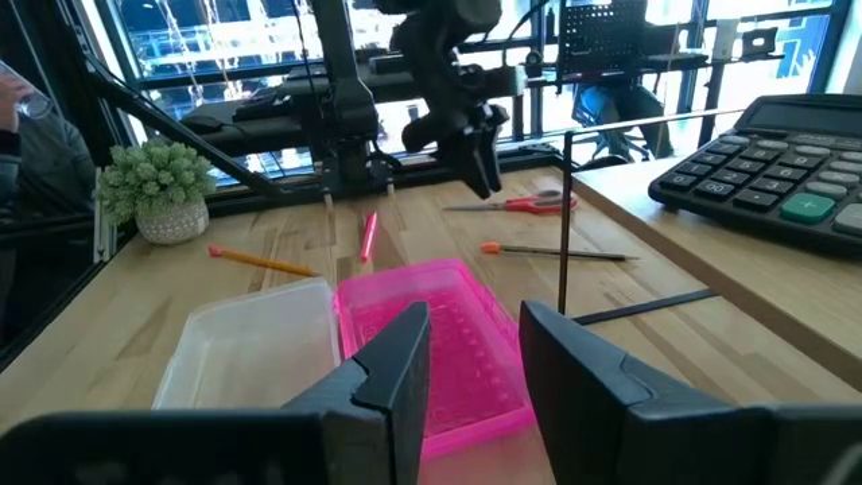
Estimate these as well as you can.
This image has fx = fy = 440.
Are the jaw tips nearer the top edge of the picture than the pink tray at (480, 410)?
Yes.
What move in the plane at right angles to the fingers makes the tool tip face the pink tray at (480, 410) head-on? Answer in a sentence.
To line the gripper up with the pink tray, it should move 2.1 cm right and 17.3 cm down.
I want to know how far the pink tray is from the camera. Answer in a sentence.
From where the picture was taken, the pink tray is about 32.3 cm away.
